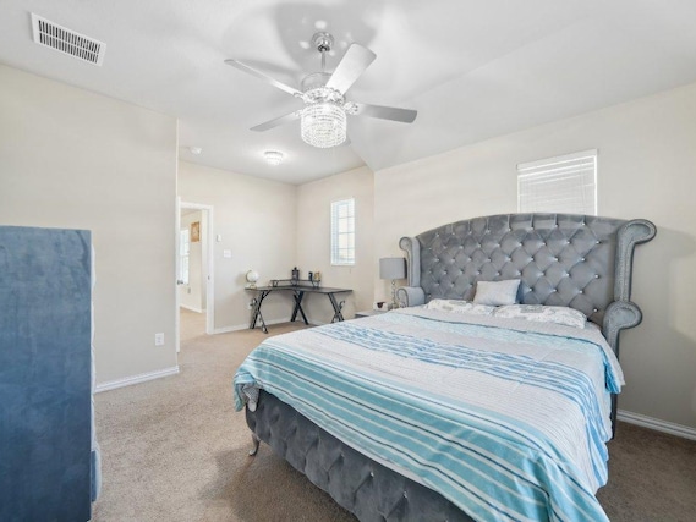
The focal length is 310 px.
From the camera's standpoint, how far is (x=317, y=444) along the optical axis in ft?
5.15

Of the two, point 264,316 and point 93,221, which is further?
point 264,316

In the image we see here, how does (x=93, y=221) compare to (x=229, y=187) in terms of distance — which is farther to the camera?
(x=229, y=187)

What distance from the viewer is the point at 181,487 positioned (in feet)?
5.90

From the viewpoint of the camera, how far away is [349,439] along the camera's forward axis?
52.9 inches

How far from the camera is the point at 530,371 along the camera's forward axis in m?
1.37

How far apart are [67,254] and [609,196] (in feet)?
12.0

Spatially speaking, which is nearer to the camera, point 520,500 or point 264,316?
point 520,500

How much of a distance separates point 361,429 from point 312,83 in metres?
2.28

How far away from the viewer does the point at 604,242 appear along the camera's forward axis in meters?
2.48

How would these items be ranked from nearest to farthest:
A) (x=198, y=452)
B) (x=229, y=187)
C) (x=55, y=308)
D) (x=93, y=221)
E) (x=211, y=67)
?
(x=55, y=308), (x=198, y=452), (x=211, y=67), (x=93, y=221), (x=229, y=187)

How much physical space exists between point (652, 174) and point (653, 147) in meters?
0.21

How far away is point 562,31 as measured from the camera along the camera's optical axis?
2.06 meters

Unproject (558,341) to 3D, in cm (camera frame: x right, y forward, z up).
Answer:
(129, 185, -49)

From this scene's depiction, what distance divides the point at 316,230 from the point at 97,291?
11.4 ft

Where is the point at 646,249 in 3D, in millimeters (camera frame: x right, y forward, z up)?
(2340, 2338, 86)

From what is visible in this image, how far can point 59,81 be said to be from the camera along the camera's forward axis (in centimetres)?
287

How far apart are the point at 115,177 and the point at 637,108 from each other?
4.70 metres

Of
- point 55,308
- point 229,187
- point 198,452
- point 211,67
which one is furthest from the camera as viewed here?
point 229,187

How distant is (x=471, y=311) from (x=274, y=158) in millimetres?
3240

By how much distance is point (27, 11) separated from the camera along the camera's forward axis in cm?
207

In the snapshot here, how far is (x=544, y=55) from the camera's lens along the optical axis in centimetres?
227

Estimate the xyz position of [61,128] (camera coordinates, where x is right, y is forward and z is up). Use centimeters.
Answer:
(-256, 291, 119)
